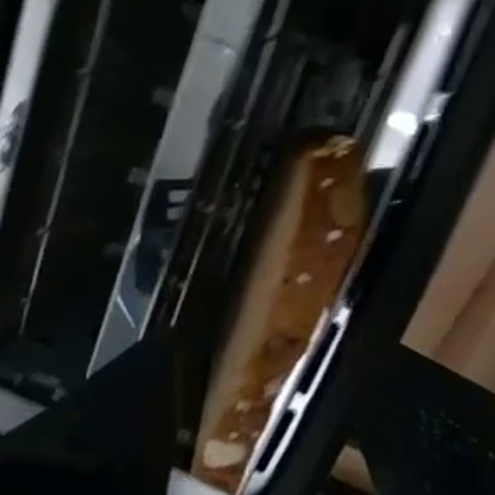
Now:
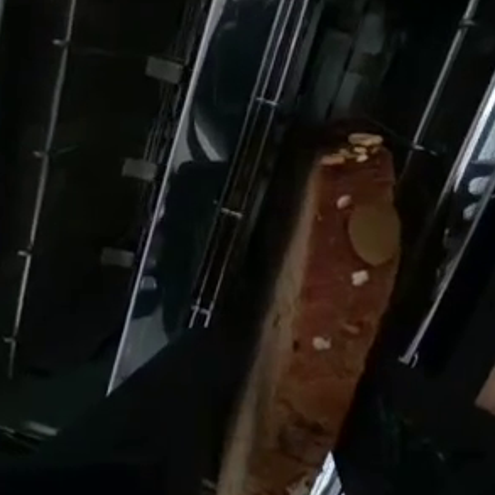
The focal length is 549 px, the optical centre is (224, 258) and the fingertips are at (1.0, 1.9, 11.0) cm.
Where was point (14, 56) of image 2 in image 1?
[52, 82]
